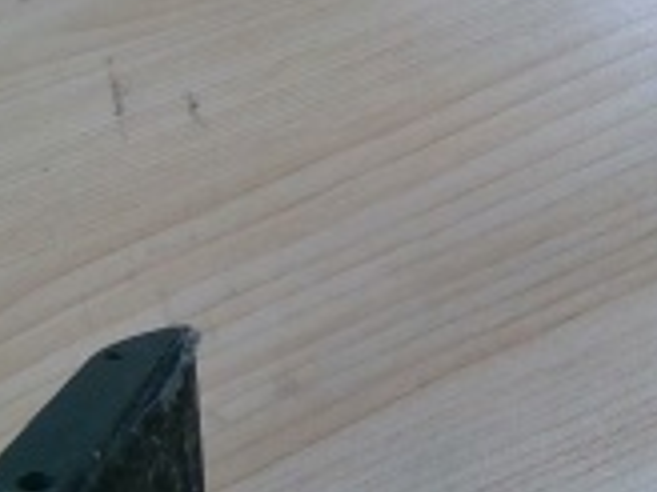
[INFO] depth at the spot at (x=214, y=314): 20.6 cm
[INFO] depth at the spot at (x=334, y=358): 18.9 cm
[INFO] depth at the spot at (x=394, y=78): 24.3 cm
[INFO] depth at the spot at (x=310, y=278): 20.6 cm
[INFO] depth at the spot at (x=194, y=46): 27.5 cm
[INFO] depth at the spot at (x=226, y=182): 23.3 cm
